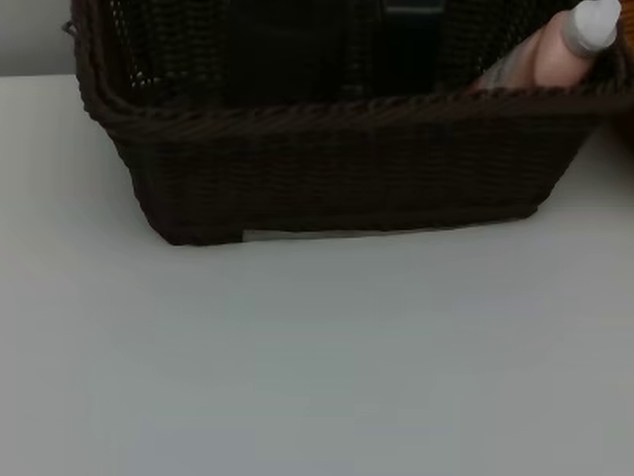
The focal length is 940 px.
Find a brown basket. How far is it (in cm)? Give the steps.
Location: (348, 161)
Opposite edges: (98, 120), (600, 120)
Size in the image = 600 - 98 = 502 px
Actual size ≈ 25.5 cm
Distance = focal length · actual size / size in the image = 940 · 25.5 / 502 = 47.7 cm
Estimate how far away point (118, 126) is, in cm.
45.3
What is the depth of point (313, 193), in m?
0.511
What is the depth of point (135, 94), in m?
0.594
